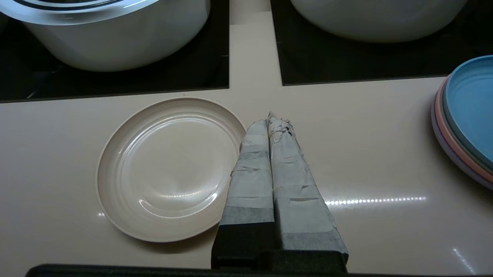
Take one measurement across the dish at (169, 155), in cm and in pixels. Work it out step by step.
Physical span ≈ 19.9 cm
Opposite edges: (145, 240), (186, 98)
Apparent span = √((186 − 145)² + (240 − 98)²) = 148 px
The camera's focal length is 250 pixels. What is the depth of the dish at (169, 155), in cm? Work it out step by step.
Depth = focal length × physical span / apparent span = 250 × 19.9 / 148 = 33.6 cm
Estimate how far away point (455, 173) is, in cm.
31.5
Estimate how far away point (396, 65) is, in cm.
41.3
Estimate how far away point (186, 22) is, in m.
0.407
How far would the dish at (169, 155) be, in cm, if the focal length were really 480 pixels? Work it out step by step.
Depth = focal length × physical span / apparent span = 480 × 19.9 / 148 = 64.5 cm
